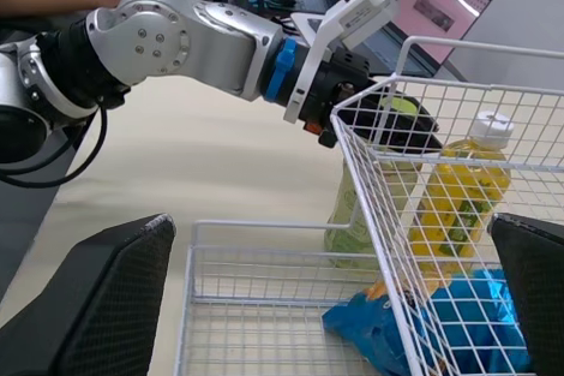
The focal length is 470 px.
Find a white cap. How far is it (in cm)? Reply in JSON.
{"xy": [491, 131], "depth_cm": 34.9}
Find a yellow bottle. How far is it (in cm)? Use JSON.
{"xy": [461, 195], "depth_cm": 35.9}
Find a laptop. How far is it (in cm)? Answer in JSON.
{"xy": [424, 13], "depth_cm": 126.5}
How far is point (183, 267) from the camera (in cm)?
38.3
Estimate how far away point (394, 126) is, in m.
0.301
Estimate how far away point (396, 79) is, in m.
0.268
